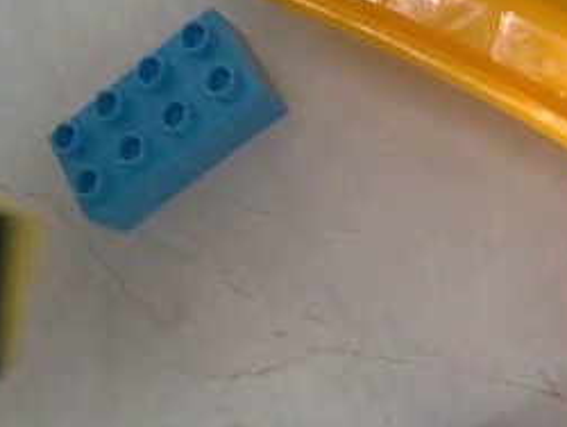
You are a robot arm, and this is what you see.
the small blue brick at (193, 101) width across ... 3.6 centimetres
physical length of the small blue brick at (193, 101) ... 6.4 centimetres
